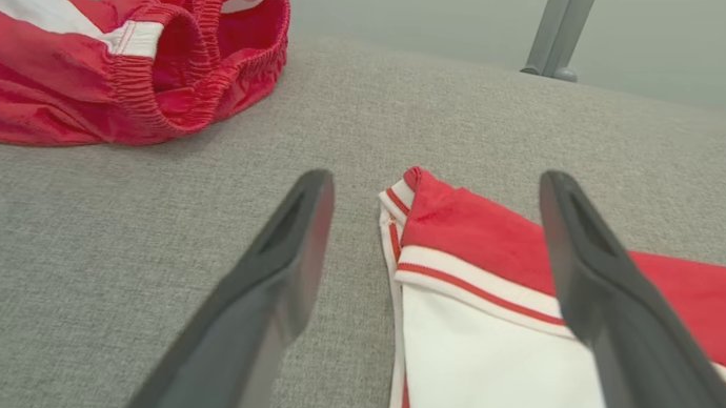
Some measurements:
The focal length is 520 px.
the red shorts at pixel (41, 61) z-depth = 10.4 inches
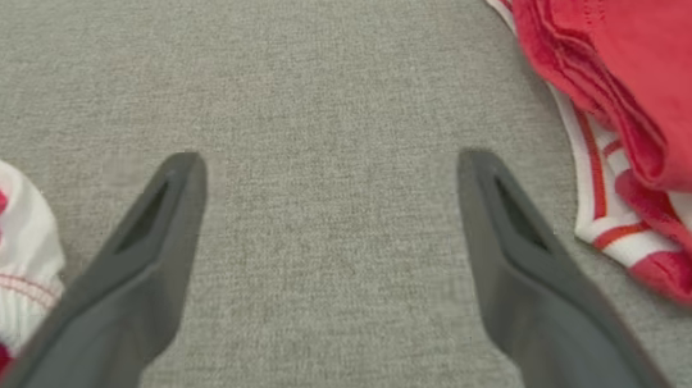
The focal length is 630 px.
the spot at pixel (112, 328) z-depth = 3.0 inches
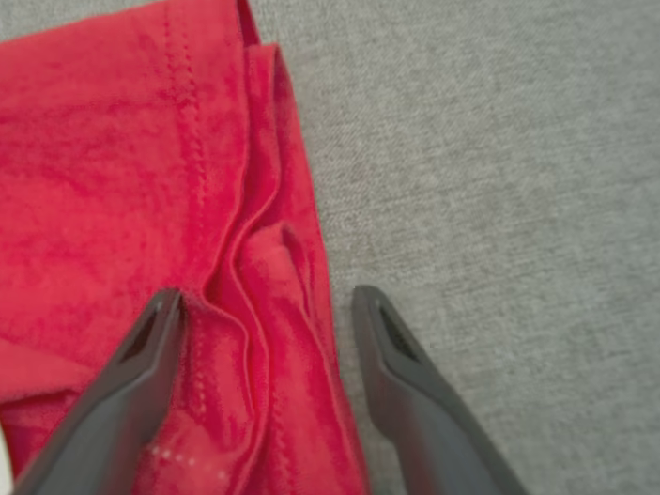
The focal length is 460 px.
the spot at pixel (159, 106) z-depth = 4.0 inches
